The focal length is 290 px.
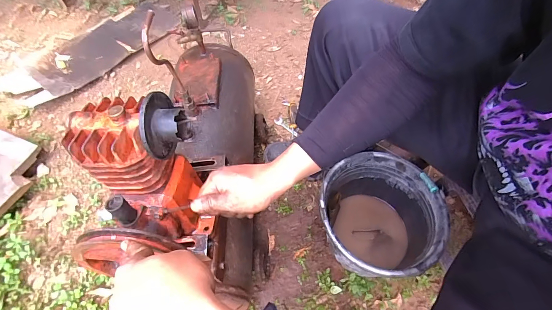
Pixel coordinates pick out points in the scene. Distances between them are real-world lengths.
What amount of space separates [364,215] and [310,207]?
5.90 inches

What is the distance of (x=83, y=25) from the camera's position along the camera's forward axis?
1.28 m

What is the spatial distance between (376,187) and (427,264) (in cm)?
24.6

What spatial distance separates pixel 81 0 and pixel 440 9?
1.60 meters

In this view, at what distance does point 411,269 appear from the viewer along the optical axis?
533 millimetres

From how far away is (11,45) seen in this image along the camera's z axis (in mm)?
1190

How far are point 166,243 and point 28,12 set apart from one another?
1.54 m

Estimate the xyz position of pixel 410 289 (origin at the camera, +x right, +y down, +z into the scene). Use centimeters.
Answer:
(32.0, 32.1, 69.2)

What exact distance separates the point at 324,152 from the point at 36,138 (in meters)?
1.03

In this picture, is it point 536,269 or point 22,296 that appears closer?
point 536,269

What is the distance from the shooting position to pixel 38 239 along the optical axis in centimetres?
78.0

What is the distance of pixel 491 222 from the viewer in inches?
16.17

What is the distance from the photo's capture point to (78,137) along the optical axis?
0.33 metres

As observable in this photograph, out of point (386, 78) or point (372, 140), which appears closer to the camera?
point (386, 78)

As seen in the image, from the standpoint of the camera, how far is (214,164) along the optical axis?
0.53 meters

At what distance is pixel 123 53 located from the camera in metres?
1.16

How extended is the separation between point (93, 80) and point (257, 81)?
61.8 cm

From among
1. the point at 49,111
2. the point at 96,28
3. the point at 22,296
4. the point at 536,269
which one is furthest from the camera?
the point at 96,28

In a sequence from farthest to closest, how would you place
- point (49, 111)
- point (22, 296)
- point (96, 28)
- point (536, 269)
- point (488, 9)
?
point (96, 28) > point (49, 111) > point (22, 296) > point (536, 269) > point (488, 9)

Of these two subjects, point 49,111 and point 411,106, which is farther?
point 49,111

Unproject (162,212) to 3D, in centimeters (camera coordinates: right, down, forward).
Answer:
(-15.4, 7.7, 39.2)

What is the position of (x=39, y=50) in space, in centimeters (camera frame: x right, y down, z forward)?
(-95.9, -42.5, 117.7)

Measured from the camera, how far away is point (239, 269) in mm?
529
